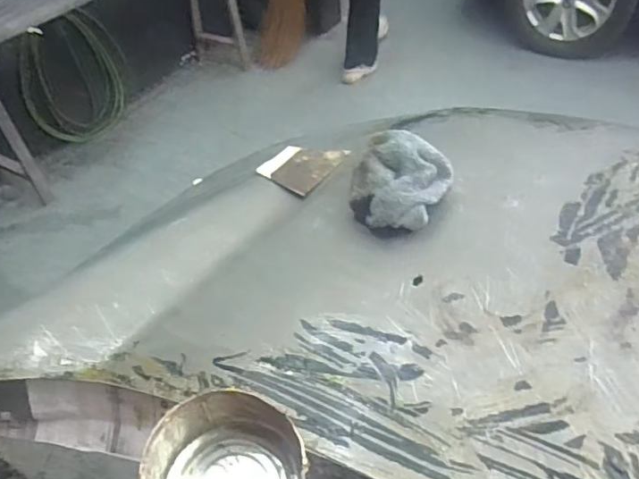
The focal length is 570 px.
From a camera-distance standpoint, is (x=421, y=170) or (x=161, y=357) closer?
(x=161, y=357)

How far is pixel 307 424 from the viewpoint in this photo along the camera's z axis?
1.804ft

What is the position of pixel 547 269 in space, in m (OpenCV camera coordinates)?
(0.262, 0.035, 0.648)

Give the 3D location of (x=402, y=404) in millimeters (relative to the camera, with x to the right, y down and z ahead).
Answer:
(82, 163, 550)

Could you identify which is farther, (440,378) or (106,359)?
(106,359)

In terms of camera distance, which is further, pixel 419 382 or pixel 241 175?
pixel 241 175

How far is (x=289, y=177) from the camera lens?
86.4 centimetres

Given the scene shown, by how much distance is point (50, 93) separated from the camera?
8.717 feet

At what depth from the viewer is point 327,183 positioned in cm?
84.0

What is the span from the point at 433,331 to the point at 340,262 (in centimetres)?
16.0

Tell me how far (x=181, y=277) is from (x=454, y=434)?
0.391 metres

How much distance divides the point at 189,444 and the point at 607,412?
376mm

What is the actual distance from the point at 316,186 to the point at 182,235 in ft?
0.670

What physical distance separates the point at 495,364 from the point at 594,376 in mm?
93

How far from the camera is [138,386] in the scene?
24.18 inches

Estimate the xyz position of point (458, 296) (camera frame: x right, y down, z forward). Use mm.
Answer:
(156, 65, 635)

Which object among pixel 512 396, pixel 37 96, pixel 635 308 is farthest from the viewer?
pixel 37 96

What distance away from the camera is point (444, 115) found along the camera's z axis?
3.159ft

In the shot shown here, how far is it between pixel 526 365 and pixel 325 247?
290 millimetres

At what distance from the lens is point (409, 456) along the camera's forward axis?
20.12 inches

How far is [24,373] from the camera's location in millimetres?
640

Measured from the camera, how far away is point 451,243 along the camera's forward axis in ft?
2.282

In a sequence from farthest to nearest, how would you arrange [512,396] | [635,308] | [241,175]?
[241,175], [635,308], [512,396]
